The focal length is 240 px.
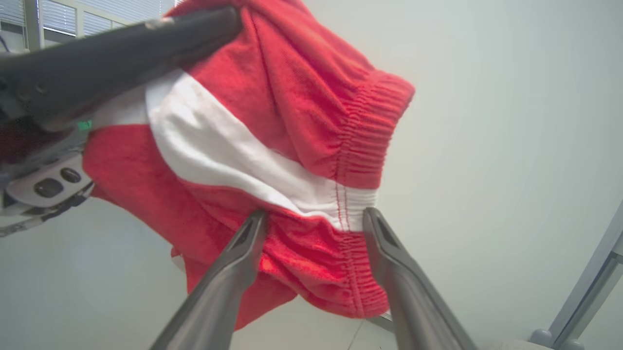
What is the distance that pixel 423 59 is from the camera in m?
0.597

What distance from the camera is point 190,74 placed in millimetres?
99

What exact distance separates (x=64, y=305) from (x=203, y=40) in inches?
36.44

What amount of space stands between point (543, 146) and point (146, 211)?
2.411 feet

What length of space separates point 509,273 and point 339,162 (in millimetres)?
740

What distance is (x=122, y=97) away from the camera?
0.099m

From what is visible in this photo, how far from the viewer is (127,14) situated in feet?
4.449

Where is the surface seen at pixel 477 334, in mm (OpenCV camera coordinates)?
(461, 439, 642)

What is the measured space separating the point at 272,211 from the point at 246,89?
0.175ft

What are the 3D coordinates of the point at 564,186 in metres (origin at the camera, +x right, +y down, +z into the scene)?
(0.572, 0.028, 0.520)

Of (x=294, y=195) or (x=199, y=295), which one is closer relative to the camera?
(x=199, y=295)

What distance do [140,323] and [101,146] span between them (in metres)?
0.774

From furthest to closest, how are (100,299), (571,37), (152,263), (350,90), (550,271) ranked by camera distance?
1. (152,263)
2. (100,299)
3. (550,271)
4. (571,37)
5. (350,90)

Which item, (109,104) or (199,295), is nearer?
(199,295)

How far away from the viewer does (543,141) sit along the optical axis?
0.524 metres

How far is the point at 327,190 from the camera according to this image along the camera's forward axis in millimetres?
106

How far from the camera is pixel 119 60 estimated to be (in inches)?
3.48

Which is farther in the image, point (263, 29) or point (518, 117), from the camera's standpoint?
point (518, 117)

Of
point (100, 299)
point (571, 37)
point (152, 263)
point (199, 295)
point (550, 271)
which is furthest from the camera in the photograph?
point (152, 263)

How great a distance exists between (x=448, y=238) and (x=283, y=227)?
0.673 m

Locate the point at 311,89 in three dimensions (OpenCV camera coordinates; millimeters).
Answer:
(1, -34, 97)

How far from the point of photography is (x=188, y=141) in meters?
0.098

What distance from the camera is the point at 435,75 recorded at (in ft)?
1.943
